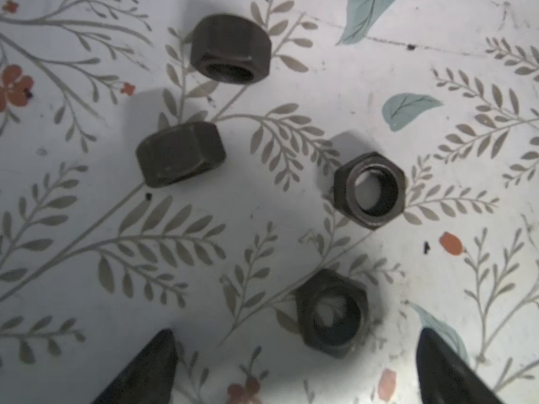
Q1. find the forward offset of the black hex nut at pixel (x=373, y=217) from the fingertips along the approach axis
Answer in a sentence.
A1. For the fingertips to be even with the black hex nut at pixel (x=373, y=217), the arm must advance 0.021 m.

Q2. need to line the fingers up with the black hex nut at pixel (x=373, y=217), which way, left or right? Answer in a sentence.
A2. Compared with the jaws, the black hex nut at pixel (x=373, y=217) is off to the right.

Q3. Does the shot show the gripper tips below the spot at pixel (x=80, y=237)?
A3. Yes.

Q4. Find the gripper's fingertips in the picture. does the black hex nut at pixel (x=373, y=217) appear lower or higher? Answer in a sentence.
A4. In the picture, the black hex nut at pixel (x=373, y=217) appears higher than the gripper's fingertips.

